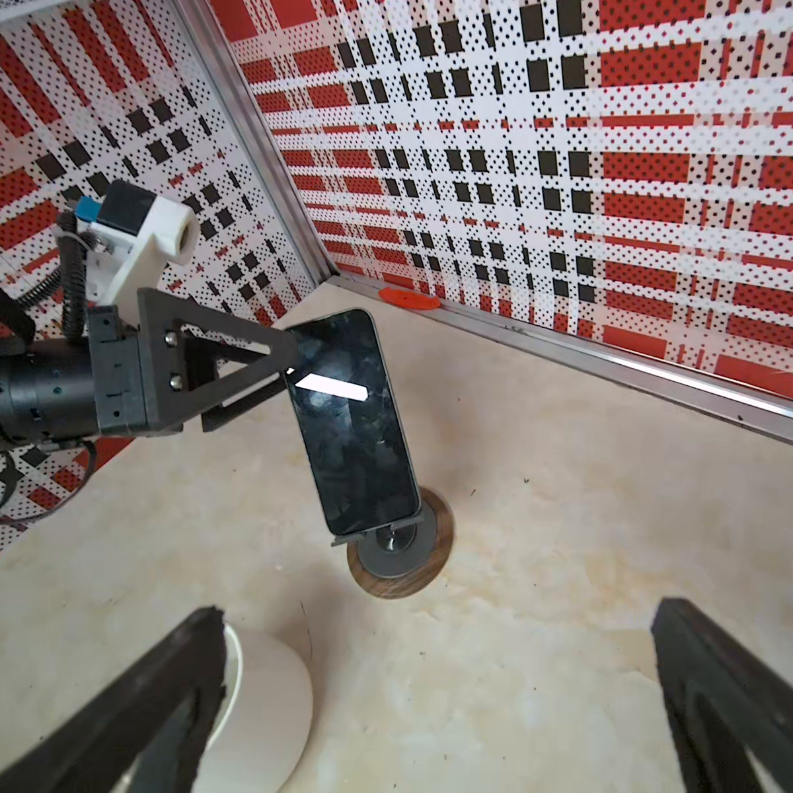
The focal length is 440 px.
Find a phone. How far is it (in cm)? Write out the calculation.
Pixel: (336, 381)
Endpoints: (321, 318), (376, 526)
Size in pixels = √((376 − 321)² + (526 − 318)²) = 215 px
Physical size ≈ 14.4 cm
Distance from the camera = focal length × physical size ÷ size in pixels = 440 × 14.4 ÷ 215 = 29.5 cm
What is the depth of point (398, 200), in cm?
56.9
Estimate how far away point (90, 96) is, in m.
0.502
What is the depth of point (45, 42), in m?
0.464
